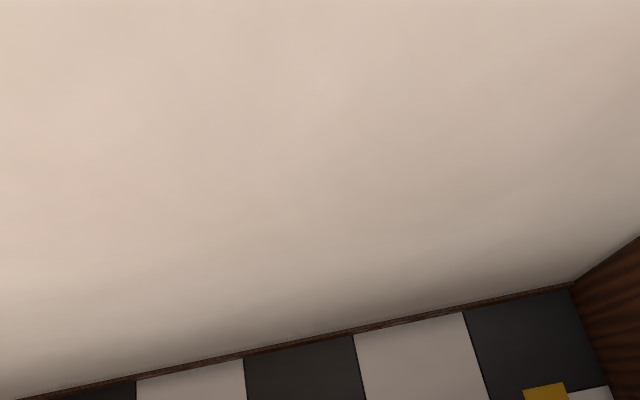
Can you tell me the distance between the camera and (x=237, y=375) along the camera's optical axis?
1241 mm

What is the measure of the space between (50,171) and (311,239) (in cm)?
31.3

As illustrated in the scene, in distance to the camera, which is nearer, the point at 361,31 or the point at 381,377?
the point at 361,31

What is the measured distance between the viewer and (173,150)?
14.34 inches

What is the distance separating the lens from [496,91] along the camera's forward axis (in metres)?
0.374

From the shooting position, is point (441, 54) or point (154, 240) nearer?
point (441, 54)

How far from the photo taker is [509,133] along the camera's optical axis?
0.440 m

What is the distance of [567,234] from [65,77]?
78.4cm

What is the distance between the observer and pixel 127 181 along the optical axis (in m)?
0.392

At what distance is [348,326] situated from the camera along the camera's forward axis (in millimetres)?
1192

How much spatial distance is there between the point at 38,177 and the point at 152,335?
0.603 m

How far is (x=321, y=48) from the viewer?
295mm

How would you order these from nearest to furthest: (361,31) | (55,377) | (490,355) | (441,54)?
(361,31) < (441,54) < (55,377) < (490,355)

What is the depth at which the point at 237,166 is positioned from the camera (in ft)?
1.322

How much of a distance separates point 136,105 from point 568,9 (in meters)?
0.291

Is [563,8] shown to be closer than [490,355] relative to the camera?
Yes

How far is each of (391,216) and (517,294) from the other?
0.778m

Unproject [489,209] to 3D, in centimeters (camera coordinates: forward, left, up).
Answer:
(61.5, -22.3, -1.3)

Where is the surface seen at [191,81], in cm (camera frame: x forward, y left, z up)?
(30.0, 8.3, 7.6)

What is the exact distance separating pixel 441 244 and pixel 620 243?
465 mm

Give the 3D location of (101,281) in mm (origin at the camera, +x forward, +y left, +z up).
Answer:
(587, 275, -102)

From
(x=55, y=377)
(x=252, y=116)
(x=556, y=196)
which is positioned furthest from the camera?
(x=55, y=377)

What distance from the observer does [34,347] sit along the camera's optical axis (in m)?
0.809
